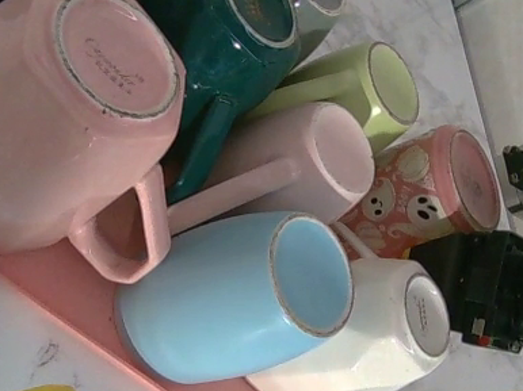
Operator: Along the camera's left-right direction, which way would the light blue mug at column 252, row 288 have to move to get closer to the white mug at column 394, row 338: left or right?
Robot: Right
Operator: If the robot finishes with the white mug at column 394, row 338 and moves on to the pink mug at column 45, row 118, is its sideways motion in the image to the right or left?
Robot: Left
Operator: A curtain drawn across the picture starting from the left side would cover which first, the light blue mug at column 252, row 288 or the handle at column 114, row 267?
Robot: The handle
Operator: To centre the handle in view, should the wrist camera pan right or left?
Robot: Left
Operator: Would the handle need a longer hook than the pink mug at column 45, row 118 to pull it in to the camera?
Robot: Yes
